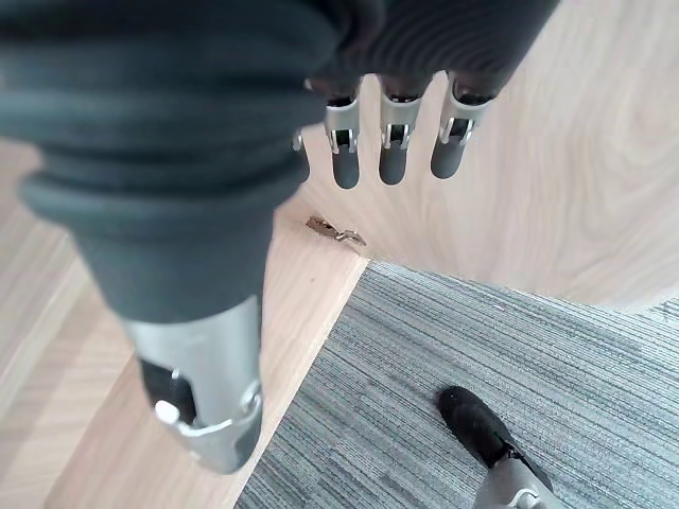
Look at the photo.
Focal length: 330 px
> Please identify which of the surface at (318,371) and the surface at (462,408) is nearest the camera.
The surface at (462,408)
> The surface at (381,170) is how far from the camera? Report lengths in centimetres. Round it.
About 17 cm
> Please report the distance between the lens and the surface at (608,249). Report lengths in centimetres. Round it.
About 28 cm
